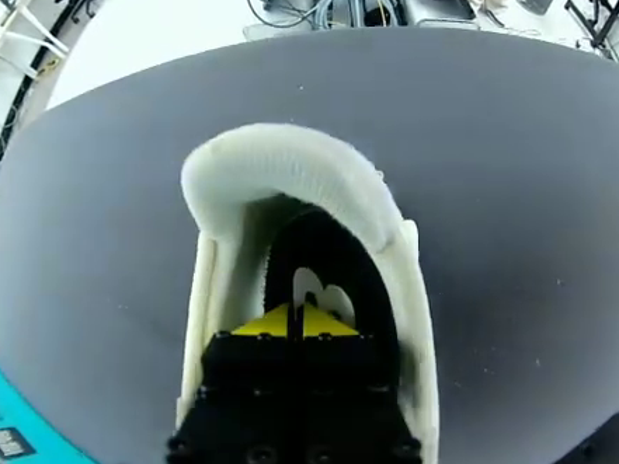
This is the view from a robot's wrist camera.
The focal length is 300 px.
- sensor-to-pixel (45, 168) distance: 241 mm
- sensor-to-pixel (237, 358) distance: 76 mm
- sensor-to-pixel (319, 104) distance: 185 mm
